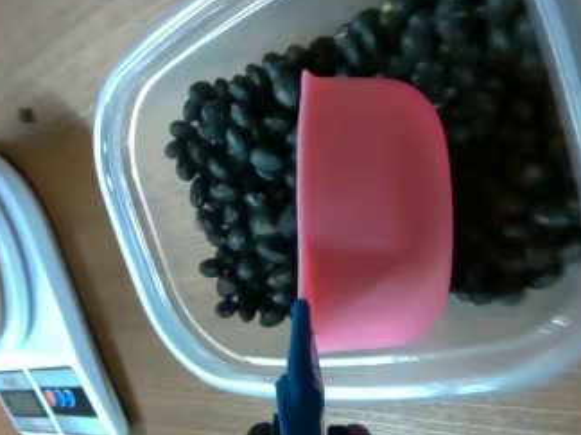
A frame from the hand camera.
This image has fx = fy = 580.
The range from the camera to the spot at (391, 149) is 14 centimetres.
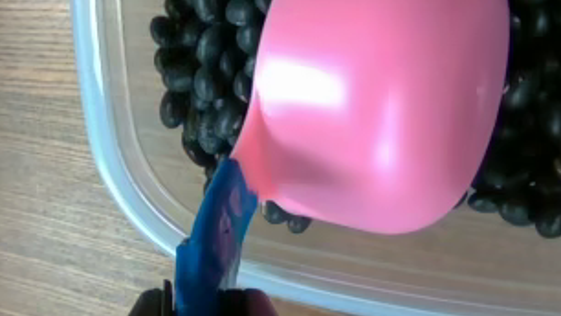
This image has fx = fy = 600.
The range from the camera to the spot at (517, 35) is 14 centimetres.
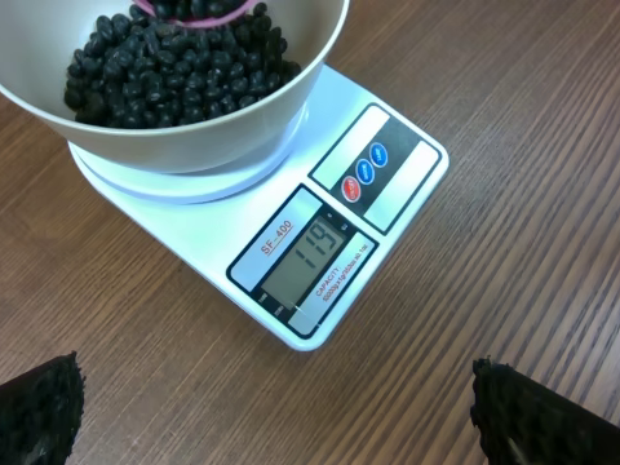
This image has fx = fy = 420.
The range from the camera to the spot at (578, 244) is 27 centimetres.
